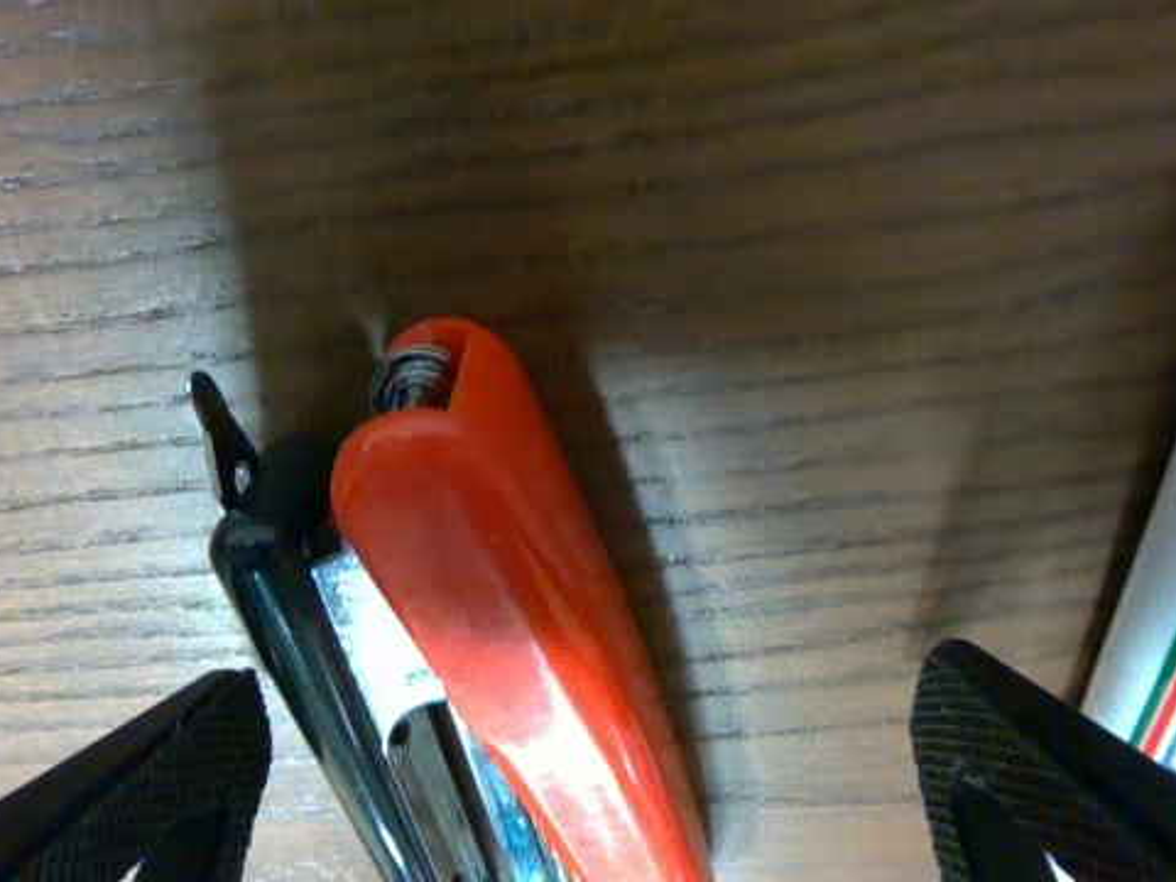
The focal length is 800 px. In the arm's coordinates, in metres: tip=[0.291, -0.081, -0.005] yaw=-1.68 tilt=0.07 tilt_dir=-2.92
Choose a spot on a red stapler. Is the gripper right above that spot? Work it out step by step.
Red stapler: at (523, 640)
Going straight down, the gripper lands at: (559, 729)
Offset right in the picture ≈ -0.004 m
Offset up in the picture ≈ 0.026 m
Picture right, in the arm's axes = (cos(yaw), sin(yaw)) = (cos(-1.68), sin(-1.68)) = (-0.109, -0.994)
Picture up, in the arm's axes = (-sin(yaw), cos(yaw)) = (0.994, -0.109)
Move = offset right × picture right + offset up × picture up = -0.004 × (-0.109, -0.994) + 0.026 × (0.994, -0.109) = (0.026, 0.001) m
Target = tip + move = (0.291, -0.081) + (0.026, 0.001) = (0.317, -0.080) m
Length of the move = √(0.026² + 0.001²) = 0.026 m
Lined up (within 0.02 m)? 0.026 ≥ 0.02, so no
